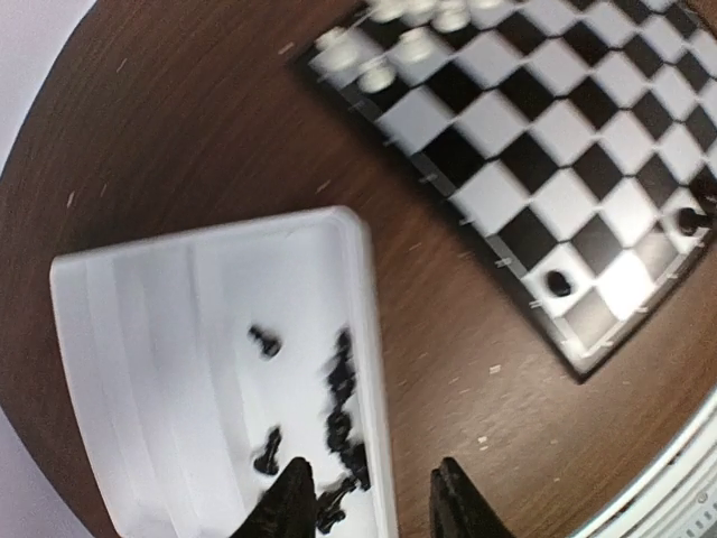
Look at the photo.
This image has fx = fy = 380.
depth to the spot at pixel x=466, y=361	9in.
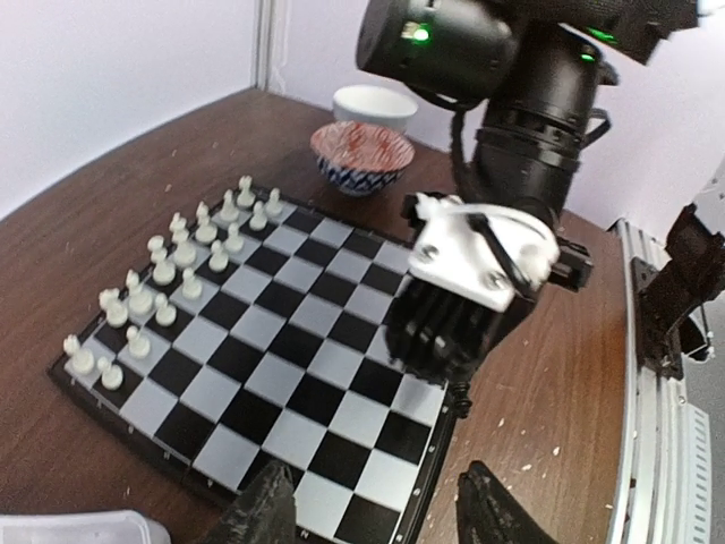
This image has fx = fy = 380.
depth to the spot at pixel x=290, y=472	8in.
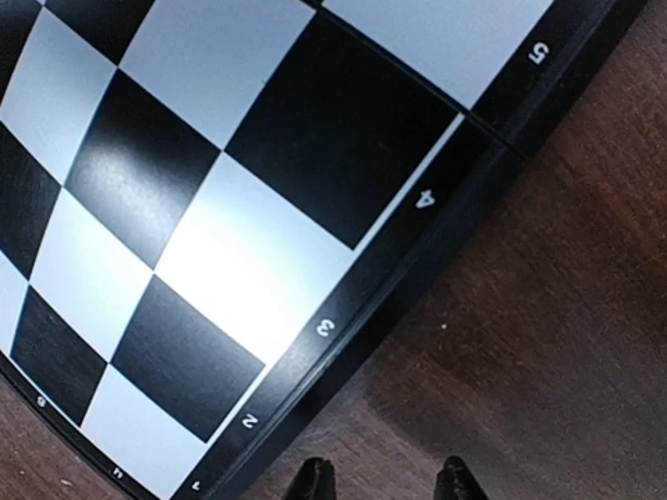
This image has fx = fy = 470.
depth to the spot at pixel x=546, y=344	4in.
